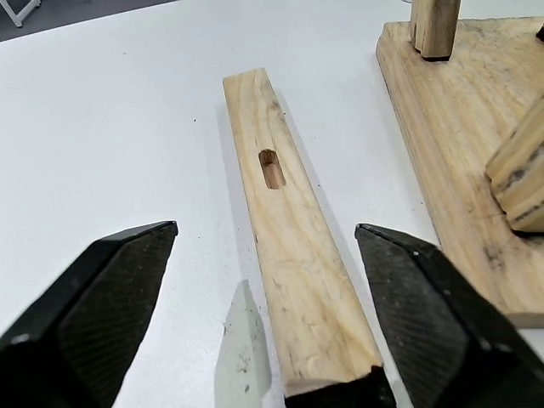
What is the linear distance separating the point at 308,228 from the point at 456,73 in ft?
0.512

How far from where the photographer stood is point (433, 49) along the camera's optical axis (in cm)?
17.6

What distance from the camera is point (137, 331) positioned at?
2.87 inches

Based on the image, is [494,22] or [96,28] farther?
[96,28]

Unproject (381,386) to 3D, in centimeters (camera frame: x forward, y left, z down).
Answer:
(8.2, -3.5, 5.4)

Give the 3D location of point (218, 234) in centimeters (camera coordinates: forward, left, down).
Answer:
(15.0, 3.1, 1.0)

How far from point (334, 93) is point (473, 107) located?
0.315 ft

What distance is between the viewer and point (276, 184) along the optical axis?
143 mm

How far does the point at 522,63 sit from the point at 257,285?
233 millimetres

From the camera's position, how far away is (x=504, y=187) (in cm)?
11.5

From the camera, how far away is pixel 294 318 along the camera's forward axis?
100 millimetres

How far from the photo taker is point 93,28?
32.5 cm

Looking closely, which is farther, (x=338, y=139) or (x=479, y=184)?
(x=338, y=139)

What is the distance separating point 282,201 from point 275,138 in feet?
0.151

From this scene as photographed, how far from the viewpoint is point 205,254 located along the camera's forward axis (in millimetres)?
144

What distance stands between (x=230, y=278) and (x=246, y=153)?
0.239 feet

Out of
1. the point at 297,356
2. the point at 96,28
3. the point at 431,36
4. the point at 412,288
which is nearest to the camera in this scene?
the point at 412,288

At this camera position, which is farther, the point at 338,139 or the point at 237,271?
the point at 338,139

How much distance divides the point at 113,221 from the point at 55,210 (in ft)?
0.149

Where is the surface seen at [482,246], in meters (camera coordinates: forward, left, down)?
(0.112, -0.091, 0.013)

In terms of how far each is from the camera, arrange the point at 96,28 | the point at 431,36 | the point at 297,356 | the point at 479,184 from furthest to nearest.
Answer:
the point at 96,28 → the point at 431,36 → the point at 479,184 → the point at 297,356

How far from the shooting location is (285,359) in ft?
0.307

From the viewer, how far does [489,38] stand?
19.2cm
